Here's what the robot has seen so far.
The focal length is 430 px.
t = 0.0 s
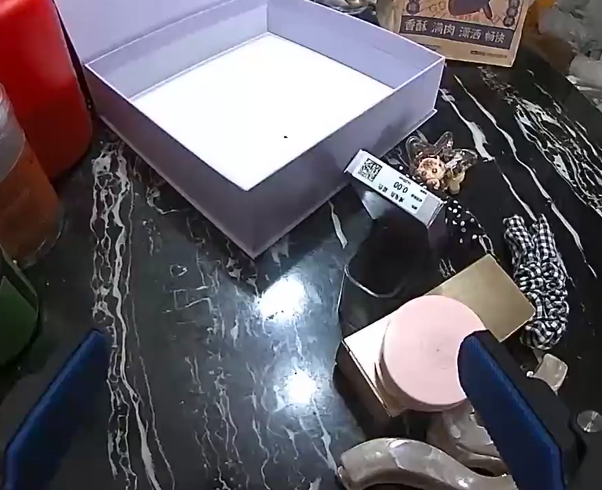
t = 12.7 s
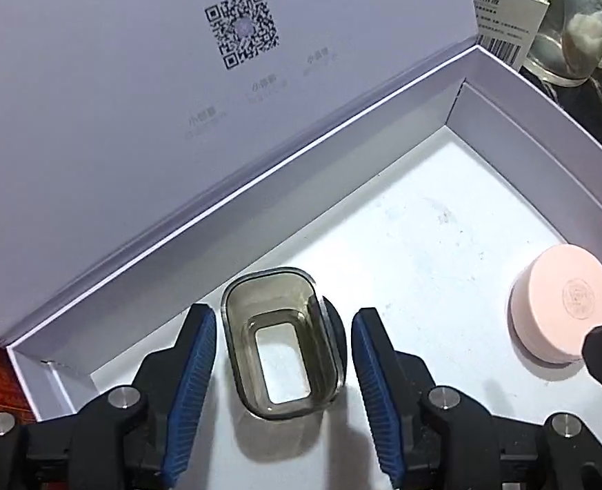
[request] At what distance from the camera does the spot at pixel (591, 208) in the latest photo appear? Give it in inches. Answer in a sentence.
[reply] Its depth is about 6.4 inches.
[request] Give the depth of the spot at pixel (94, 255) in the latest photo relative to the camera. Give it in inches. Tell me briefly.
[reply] 4.3 inches.
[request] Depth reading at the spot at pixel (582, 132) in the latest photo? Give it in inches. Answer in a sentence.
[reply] The depth is 5.8 inches.
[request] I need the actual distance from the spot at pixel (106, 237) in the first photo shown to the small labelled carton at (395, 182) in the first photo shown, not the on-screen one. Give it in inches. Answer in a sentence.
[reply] It comes to 7.8 inches.
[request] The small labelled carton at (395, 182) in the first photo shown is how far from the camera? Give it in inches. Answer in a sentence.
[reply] The depth is 7.7 inches.
